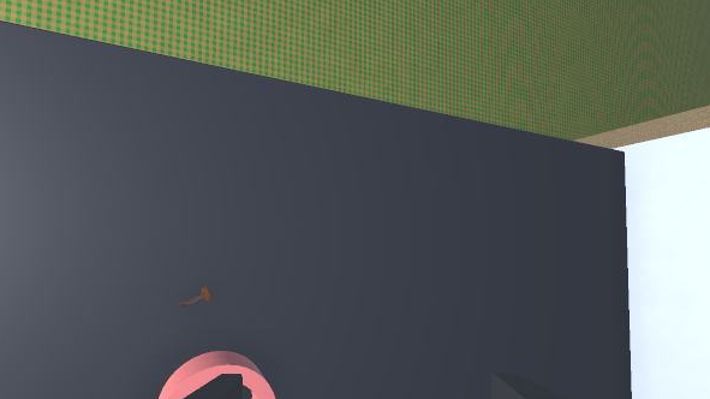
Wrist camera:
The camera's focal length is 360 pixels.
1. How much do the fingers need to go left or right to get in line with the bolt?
It comes to 15.0 centimetres left.
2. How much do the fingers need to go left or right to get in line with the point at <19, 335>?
It comes to 28.0 centimetres left.
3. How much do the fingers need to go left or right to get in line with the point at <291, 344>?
It comes to 6.5 centimetres left.
